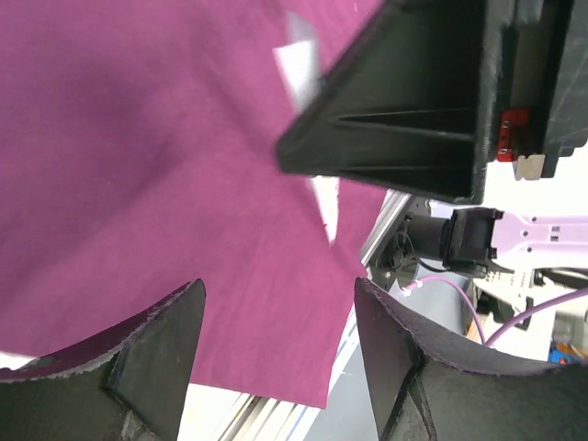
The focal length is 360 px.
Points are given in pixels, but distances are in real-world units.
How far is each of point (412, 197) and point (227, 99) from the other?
36.7cm

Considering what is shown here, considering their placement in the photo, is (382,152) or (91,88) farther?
(91,88)

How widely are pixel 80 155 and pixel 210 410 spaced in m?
0.215

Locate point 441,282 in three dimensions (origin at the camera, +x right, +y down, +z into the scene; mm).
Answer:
(295, 123, 743)

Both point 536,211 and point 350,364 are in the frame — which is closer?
point 536,211

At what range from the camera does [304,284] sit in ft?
1.187

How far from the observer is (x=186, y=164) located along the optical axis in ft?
0.792

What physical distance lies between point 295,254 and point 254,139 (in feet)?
0.385

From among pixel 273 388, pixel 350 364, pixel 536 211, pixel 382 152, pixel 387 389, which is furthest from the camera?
pixel 350 364

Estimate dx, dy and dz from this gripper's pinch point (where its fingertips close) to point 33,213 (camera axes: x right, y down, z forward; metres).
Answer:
(-0.124, -0.029, 0.027)

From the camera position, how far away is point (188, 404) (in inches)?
10.56

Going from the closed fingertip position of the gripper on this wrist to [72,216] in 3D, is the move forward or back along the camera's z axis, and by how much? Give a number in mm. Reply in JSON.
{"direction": "forward", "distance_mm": 41}

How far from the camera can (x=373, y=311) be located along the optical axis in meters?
0.117

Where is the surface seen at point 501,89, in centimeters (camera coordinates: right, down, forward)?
(5.9, -3.9, 10.4)

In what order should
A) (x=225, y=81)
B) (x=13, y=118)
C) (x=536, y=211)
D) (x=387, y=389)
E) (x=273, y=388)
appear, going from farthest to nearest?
1. (x=536, y=211)
2. (x=273, y=388)
3. (x=225, y=81)
4. (x=13, y=118)
5. (x=387, y=389)

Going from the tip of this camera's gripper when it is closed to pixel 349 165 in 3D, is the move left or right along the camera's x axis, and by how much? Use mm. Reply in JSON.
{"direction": "right", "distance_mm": 27}

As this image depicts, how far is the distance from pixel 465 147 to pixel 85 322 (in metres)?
0.210

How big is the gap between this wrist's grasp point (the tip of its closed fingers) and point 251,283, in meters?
0.160

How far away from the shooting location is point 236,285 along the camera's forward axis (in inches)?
11.37

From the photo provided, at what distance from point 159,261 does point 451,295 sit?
74.1cm

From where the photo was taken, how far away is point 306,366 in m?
0.371

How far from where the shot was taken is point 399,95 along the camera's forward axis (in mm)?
112

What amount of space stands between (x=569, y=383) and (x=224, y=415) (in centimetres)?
31.0

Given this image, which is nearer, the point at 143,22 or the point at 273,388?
the point at 143,22

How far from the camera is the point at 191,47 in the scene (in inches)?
9.23

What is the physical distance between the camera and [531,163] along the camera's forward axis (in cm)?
10.2

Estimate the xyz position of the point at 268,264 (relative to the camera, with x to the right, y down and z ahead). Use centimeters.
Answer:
(-2.8, 3.6, 31.7)
